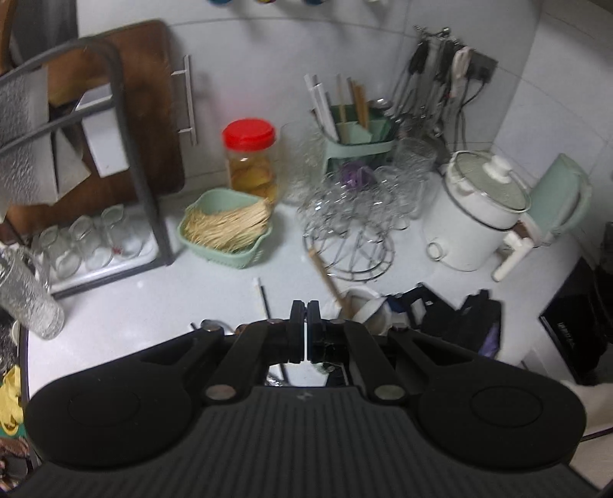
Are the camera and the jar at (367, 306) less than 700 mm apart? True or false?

True

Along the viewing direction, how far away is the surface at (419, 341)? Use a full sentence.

The distance between the camera and the surface at (419, 341) comes out to 88 mm.

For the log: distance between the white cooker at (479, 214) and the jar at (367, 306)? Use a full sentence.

The distance of the white cooker at (479, 214) from the jar at (367, 306) is about 275 mm.

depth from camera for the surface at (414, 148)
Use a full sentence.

Seen from the camera, the surface at (414, 148) lies at a depth of 521 mm.

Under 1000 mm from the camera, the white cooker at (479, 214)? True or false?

True

